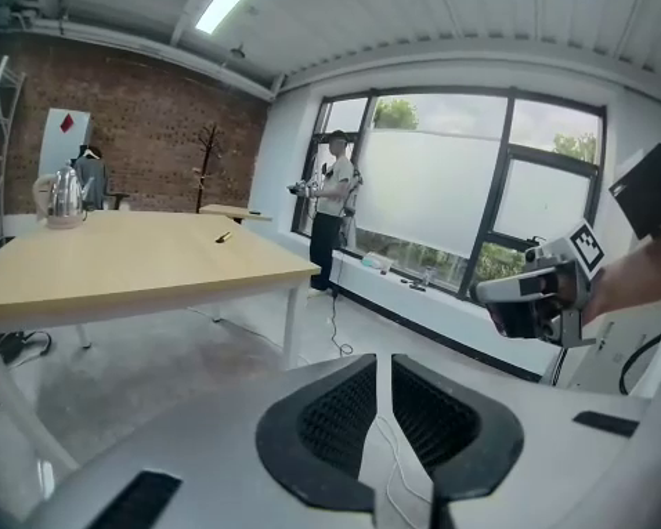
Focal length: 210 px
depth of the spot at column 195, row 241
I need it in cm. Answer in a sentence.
The estimated depth of the spot at column 195, row 241 from the camera is 72.4 cm.
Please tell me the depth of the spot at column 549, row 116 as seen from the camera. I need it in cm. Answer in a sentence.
Seen from the camera, the spot at column 549, row 116 lies at a depth of 93.4 cm.
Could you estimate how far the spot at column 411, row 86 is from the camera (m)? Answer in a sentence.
In camera coordinates, the spot at column 411, row 86 has a depth of 1.805 m.
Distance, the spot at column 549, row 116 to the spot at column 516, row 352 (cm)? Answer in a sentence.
A string stretched from the spot at column 549, row 116 to the spot at column 516, row 352 would measure 211.6 cm.
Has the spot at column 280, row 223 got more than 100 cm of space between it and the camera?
Yes
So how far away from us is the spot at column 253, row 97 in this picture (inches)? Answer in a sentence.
Looking through the camera, the spot at column 253, row 97 is about 115.3 in away.
